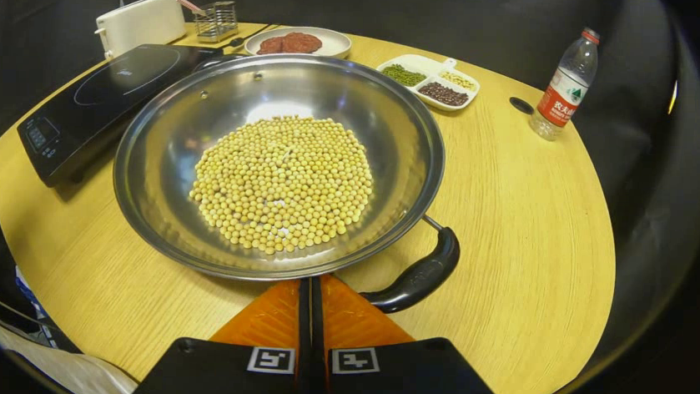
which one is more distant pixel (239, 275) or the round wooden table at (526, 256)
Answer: round wooden table at (526, 256)
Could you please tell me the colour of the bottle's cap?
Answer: Red
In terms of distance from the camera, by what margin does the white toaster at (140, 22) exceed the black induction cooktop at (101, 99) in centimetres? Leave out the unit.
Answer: 11.0
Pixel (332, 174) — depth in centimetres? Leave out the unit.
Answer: 23.8
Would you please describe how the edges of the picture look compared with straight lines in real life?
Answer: Curved by wide-angle lens distortion
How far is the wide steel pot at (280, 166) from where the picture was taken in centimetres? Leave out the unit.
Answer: 23.6
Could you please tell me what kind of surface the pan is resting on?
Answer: A light wooden tabletop
